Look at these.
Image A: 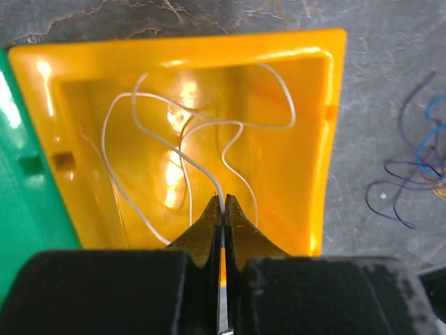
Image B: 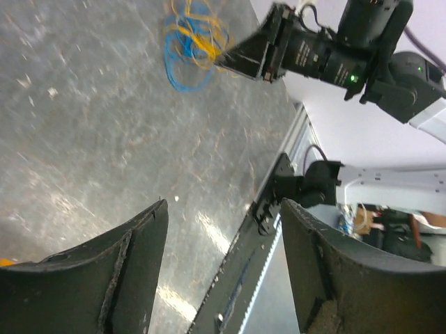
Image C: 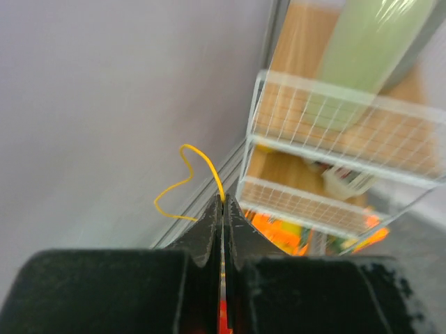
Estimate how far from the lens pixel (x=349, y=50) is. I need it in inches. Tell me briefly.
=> Somewhere near 8.7 in.
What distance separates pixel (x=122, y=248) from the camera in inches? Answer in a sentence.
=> The depth is 21.5 in.
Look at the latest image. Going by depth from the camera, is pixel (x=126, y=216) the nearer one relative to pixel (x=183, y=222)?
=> yes
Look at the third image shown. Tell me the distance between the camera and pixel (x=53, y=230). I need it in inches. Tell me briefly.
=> Close to 13.9 in.
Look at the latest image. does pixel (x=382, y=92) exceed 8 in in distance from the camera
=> yes
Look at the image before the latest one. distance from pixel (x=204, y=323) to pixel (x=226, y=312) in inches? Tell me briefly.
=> About 2.1 in.
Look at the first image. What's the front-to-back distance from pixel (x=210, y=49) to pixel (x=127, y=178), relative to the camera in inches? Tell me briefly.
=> Estimated 3.4 in.
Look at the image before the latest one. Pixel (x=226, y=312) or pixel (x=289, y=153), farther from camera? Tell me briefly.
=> Farther: pixel (x=289, y=153)
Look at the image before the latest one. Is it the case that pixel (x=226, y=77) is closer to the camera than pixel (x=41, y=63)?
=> no
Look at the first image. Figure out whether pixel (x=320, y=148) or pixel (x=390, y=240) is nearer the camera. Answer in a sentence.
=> That's pixel (x=320, y=148).
